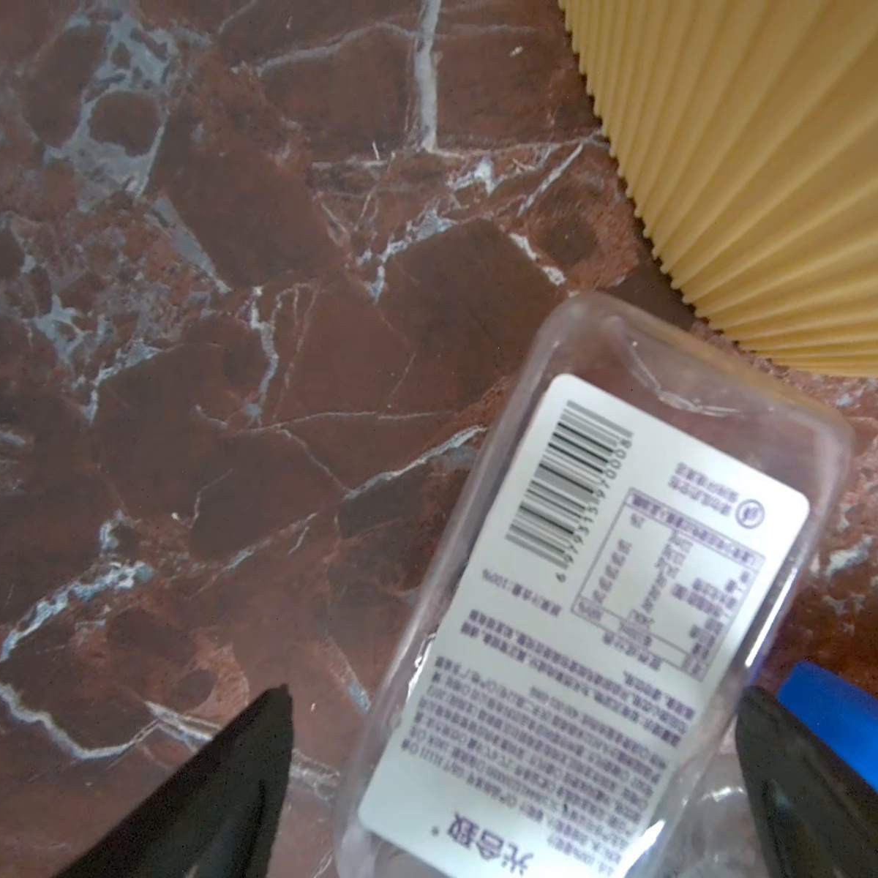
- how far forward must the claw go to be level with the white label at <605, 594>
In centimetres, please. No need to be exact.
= 1
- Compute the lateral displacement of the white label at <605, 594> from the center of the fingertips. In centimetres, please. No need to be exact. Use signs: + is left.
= -2
